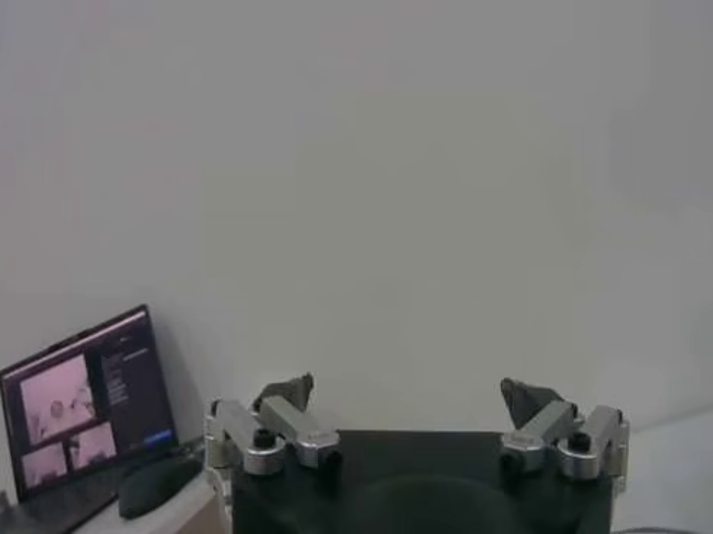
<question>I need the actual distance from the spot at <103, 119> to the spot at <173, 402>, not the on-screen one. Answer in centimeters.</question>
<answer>51.3 cm</answer>
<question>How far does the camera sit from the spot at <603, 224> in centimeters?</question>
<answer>63.1 cm</answer>
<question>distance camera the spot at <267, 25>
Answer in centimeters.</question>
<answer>75.1 cm</answer>
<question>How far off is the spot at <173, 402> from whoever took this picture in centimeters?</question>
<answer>88.1 cm</answer>
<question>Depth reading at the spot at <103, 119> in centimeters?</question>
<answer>86.2 cm</answer>
